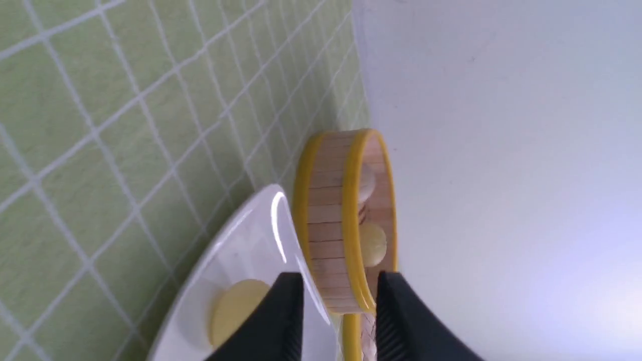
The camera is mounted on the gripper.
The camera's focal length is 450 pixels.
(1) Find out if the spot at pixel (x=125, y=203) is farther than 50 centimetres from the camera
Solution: No
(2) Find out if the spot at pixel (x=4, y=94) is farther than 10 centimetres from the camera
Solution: Yes
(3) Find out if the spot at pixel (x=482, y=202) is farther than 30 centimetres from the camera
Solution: Yes
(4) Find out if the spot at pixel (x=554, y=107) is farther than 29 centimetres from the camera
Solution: Yes
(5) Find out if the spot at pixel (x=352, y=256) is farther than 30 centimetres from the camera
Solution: Yes
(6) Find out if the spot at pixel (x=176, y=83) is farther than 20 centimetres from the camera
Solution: Yes
